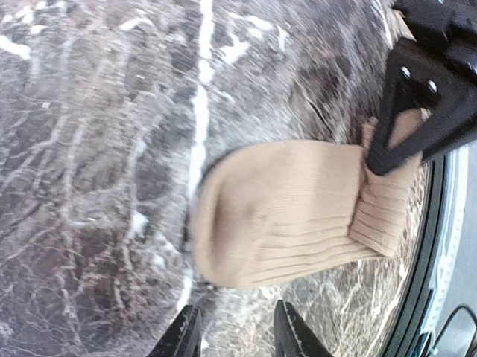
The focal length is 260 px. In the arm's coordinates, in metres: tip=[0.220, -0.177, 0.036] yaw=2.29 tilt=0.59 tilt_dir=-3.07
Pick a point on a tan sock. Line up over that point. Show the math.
Tan sock: pixel (294, 208)
Going straight down, the gripper lands at: (218, 293)
Offset right in the image ≈ 0.038 m
Offset up in the image ≈ 0.040 m
Image right, in the arm's axes = (cos(yaw), sin(yaw)) = (cos(2.29), sin(2.29)) = (-0.659, 0.752)
Image up, in the arm's axes = (-sin(yaw), cos(yaw)) = (-0.752, -0.659)
Move = offset right * image right + offset up * image up = 0.038 * (-0.659, 0.752) + 0.040 * (-0.752, -0.659) = (-0.055, 0.002) m
Goal = tip + move = (0.220, -0.177) + (-0.055, 0.002) = (0.165, -0.175) m
Distance to move = sqrt((-0.055)^2 + 0.002^2) = 0.055 m
Already lined up (within 0.02 m)? 0.055 >= 0.02, so no
